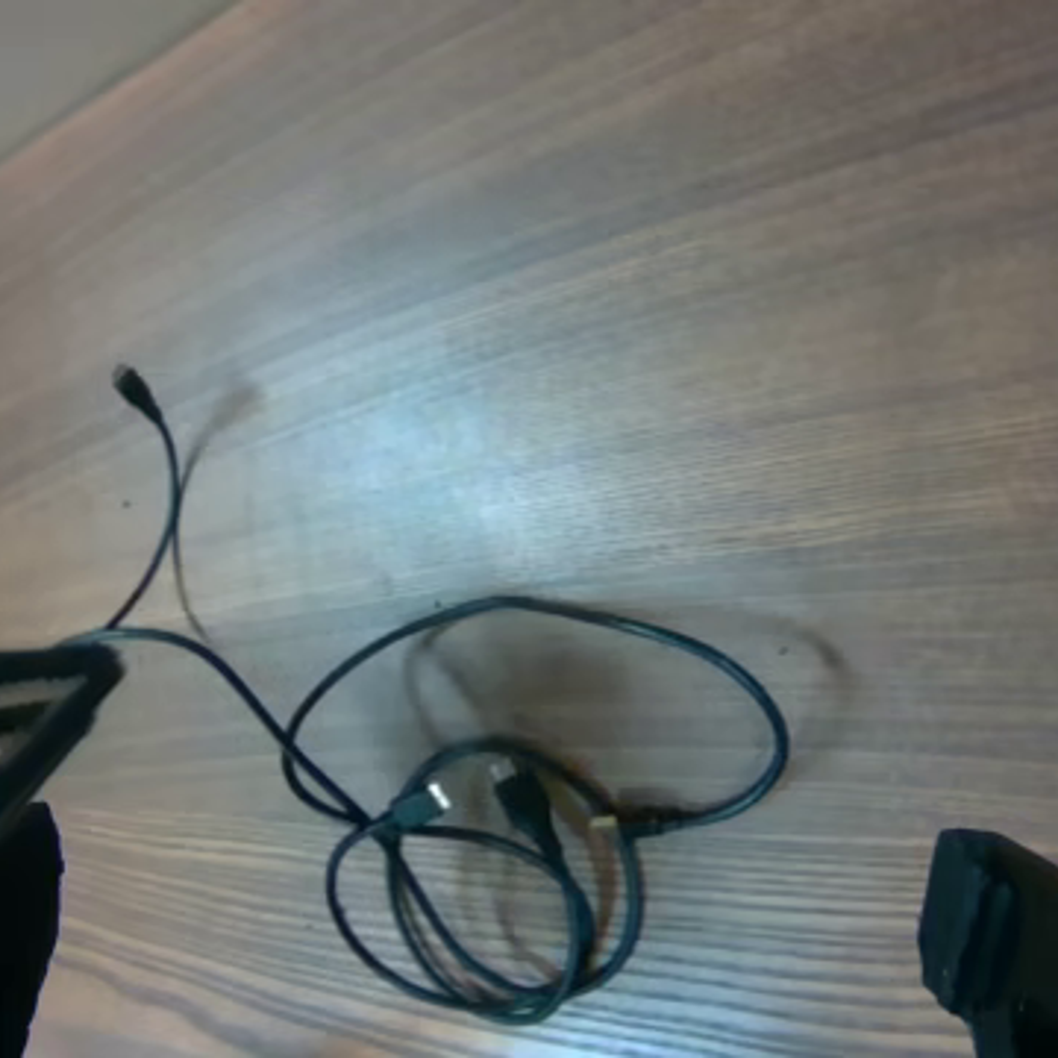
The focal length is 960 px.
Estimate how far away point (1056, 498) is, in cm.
34.2
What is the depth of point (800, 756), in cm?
39.0
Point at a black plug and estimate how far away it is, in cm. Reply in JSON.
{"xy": [524, 797], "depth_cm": 45.8}
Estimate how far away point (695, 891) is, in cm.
41.4
